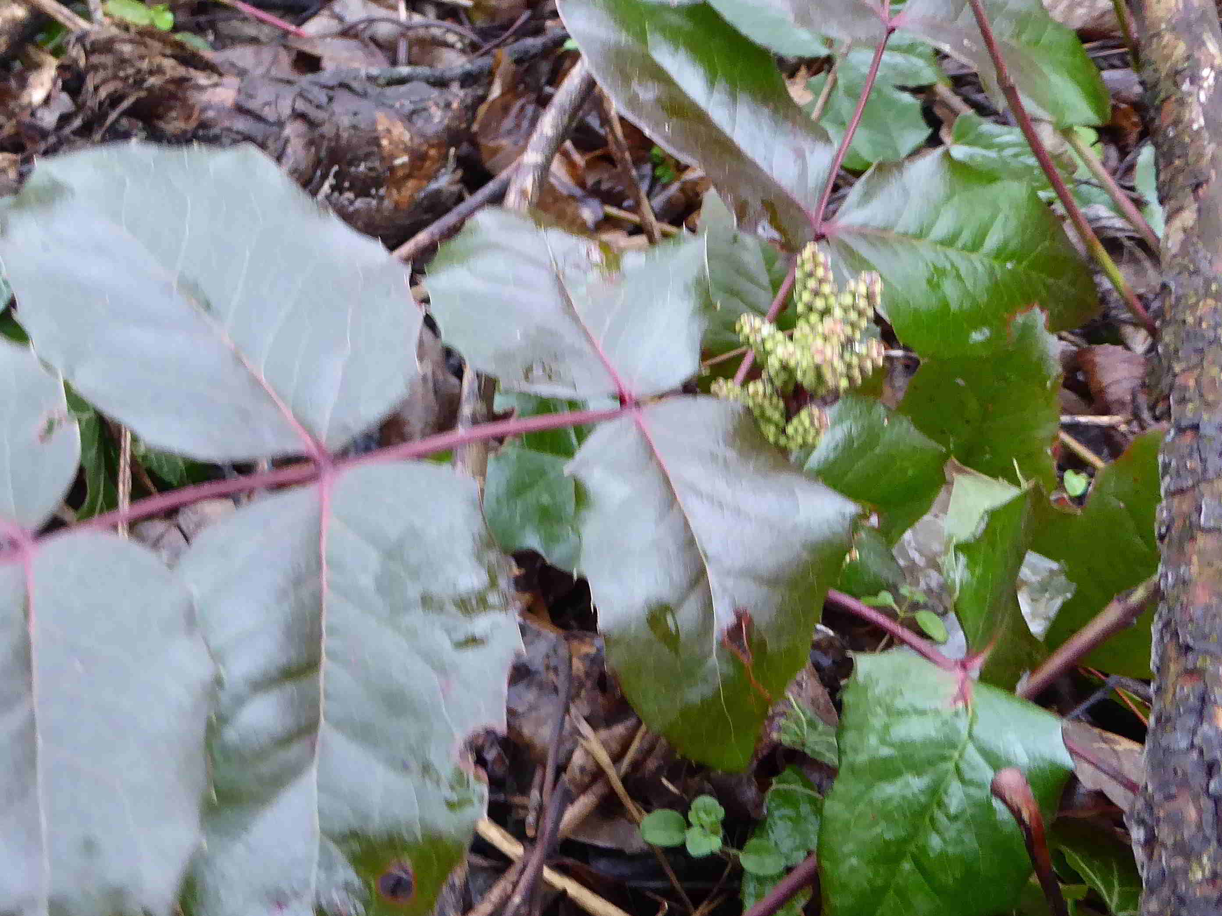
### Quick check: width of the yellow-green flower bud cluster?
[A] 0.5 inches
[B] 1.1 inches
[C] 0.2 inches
B

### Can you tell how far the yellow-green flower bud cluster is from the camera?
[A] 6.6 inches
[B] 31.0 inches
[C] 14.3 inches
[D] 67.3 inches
A

